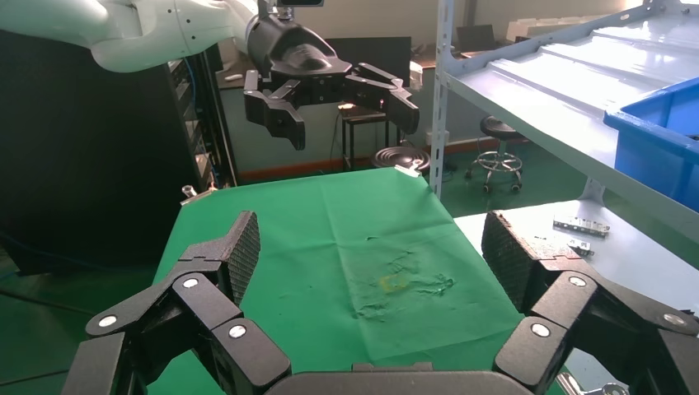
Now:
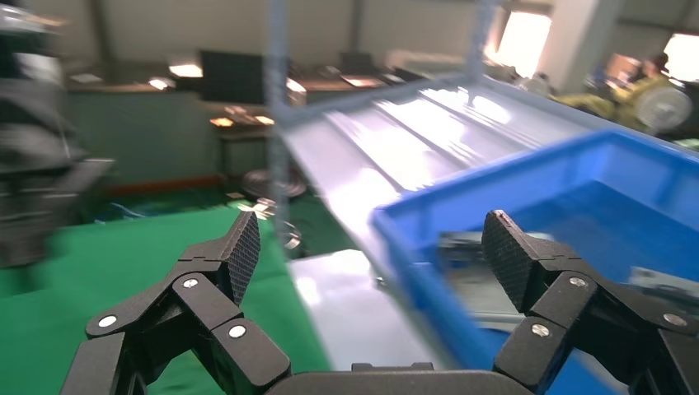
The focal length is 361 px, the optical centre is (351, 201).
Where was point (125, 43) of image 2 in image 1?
hidden
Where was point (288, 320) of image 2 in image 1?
[462, 259]
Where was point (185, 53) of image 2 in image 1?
hidden
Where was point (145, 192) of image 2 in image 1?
[279, 175]
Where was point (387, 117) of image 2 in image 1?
[561, 58]
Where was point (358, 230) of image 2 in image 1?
[573, 144]
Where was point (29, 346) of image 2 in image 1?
[257, 263]
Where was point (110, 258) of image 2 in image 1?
[296, 205]
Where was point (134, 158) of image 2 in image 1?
[270, 145]
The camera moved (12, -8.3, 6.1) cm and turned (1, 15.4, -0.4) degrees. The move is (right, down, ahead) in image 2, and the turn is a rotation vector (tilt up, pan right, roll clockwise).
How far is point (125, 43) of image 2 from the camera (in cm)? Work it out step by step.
Match in image 1: hidden, so can't triangulate
Estimated depth ≈ 185.1 cm
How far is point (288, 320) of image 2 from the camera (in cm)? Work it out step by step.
Match in image 1: (462, 259)
Lens distortion: small
Corrected for the turn = (462, 259) rotated by (-1, -15.4, 0.4) degrees = (361, 263)
Disparity in x = 361 - 288 = 73 px
Pixels from centre = 361 - 351 = 10 px
Depth = (focal length × move right - pixels from centre × move ahead) / disparity = (361 × 12 - 10 × 6.1) / 73 = (4332 - 61) / 73 = 4271 / 73 = 58.5 cm
